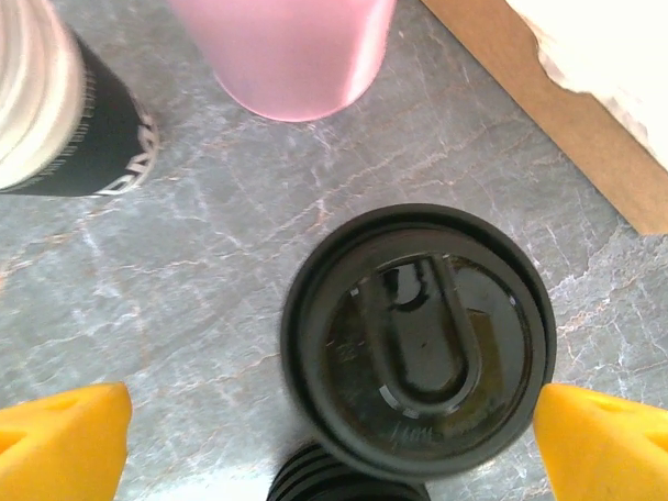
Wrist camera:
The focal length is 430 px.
1. Pick the farther one: the pink holder at pixel (290, 49) or the spot at pixel (13, 273).
the spot at pixel (13, 273)
2. Which of the gray table at pixel (197, 280) or the spot at pixel (485, 374) is the shorter distance from the camera?
the spot at pixel (485, 374)
3. Which is nearest the camera out of the spot at pixel (608, 93) and the spot at pixel (179, 254)?
the spot at pixel (608, 93)
4. What distance is the spot at pixel (254, 21) from the camera at? I need it in metres.
0.138 m
5. What's the straight distance from the pink holder at pixel (290, 49) over to the gray table at pixel (197, 280)? I need it in metres.
0.142 m
6. Distance, the spot at pixel (485, 374) to the spot at pixel (112, 365)? I need it in metres.
0.215 m
